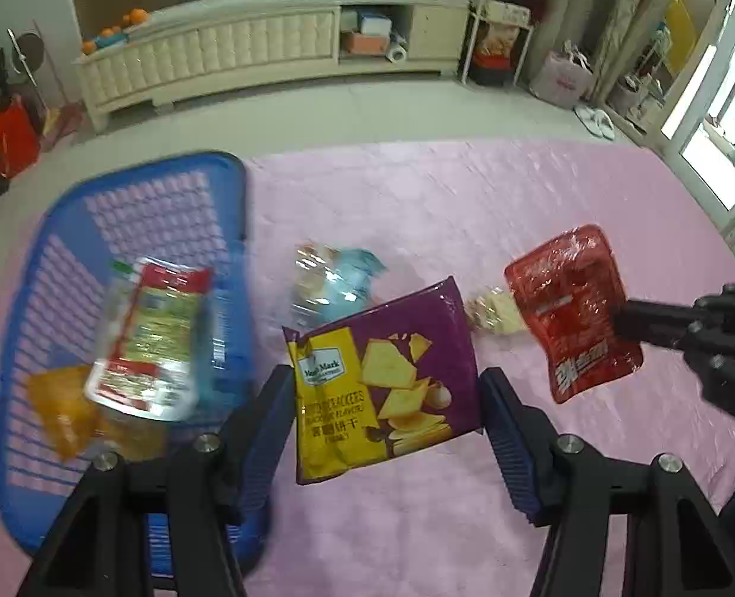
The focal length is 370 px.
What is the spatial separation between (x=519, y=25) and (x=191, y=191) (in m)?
1.61

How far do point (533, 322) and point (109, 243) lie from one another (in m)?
0.32

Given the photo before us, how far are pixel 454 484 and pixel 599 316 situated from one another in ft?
0.55

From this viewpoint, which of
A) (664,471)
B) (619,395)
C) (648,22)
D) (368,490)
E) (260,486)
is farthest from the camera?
(648,22)

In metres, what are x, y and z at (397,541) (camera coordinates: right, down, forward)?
(0.019, 0.177, 0.223)

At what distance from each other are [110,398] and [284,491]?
141mm

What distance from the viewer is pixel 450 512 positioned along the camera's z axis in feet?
0.77

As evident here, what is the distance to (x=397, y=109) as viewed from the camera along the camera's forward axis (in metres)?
1.23

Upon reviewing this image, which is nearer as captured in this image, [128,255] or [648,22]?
[128,255]

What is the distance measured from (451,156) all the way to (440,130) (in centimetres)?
85.3

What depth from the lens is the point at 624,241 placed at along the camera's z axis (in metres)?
0.40

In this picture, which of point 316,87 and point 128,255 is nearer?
point 128,255

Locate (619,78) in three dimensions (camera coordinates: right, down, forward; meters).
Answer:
(1.380, -1.191, 1.381)

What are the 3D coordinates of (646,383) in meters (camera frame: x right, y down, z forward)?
(0.291, 0.096, 0.295)

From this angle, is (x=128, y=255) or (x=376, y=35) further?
(x=376, y=35)

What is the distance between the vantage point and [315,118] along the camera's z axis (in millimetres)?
1169

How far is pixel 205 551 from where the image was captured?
0.05 meters

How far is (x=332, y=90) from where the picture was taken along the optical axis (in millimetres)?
1279

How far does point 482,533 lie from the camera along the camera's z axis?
0.23m

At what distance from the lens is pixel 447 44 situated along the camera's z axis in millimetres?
1271

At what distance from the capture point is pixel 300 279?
0.981 ft

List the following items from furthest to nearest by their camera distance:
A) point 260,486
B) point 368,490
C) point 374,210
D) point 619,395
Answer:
point 374,210 → point 619,395 → point 368,490 → point 260,486

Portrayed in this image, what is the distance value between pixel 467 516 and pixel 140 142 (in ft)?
4.80
